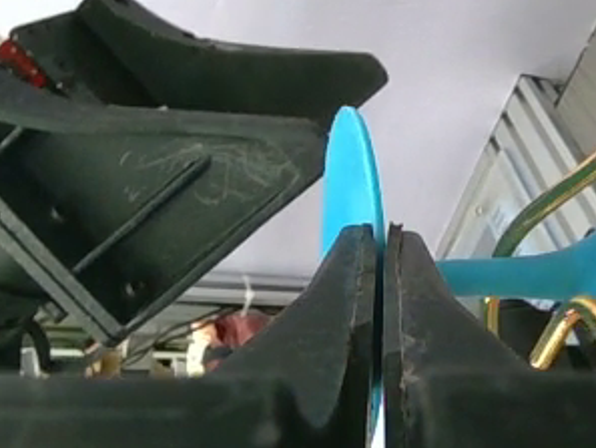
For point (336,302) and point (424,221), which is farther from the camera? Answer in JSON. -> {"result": "point (424,221)"}
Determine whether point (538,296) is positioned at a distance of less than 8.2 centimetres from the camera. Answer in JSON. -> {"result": false}
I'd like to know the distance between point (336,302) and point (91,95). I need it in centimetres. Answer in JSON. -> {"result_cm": 20.6}
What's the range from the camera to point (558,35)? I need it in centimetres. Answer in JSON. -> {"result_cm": 67.1}
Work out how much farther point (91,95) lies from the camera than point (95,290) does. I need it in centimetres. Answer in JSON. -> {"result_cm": 5.6}
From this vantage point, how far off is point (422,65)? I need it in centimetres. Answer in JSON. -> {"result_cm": 68.2}
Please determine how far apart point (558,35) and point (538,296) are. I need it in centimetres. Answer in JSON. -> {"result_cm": 56.3}
